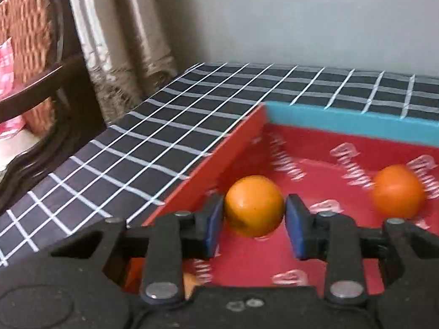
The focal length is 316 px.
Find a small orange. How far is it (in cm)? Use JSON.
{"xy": [255, 206], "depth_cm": 13.5}
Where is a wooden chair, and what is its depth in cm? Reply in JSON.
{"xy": [31, 15], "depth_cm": 63.9}
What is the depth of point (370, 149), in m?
0.243
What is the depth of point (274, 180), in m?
0.267
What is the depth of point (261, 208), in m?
0.135
